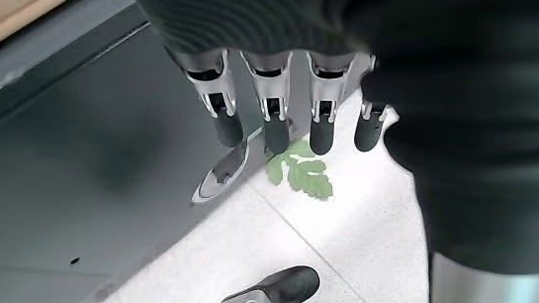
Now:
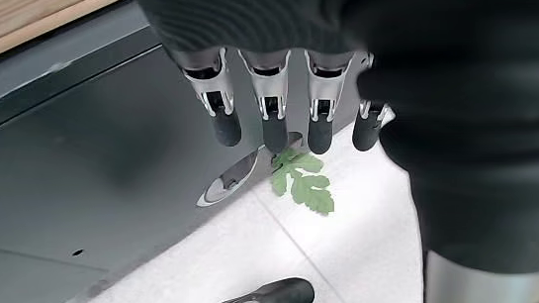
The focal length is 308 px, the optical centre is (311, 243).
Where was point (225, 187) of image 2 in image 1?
[220, 181]
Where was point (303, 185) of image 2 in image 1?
[299, 172]
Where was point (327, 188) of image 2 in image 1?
[324, 172]
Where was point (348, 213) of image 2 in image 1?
[348, 196]
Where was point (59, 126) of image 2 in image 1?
[31, 133]
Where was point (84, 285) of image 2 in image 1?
[89, 291]
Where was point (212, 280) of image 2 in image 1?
[216, 275]
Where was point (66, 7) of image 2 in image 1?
[20, 8]
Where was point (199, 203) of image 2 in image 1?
[194, 200]
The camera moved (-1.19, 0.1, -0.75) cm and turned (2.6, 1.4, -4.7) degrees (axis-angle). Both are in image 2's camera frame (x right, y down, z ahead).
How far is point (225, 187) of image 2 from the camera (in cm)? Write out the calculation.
Match in image 1: (220, 181)
Lens distortion: small
With the camera's turn undone = (220, 181) rotated by (-2.6, -1.4, 4.7) degrees = (217, 187)
Disparity in x = 217 - 225 = -8 px, too small to triangulate
Depth by eye ≈ 54.2 cm
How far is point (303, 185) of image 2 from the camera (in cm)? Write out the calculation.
Match in image 1: (299, 172)
Lens distortion: small
With the camera's turn undone = (299, 172) rotated by (-2.6, -1.4, 4.7) degrees = (297, 185)
Disparity in x = 297 - 303 = -6 px, too small to triangulate
Depth by eye ≈ 66.2 cm
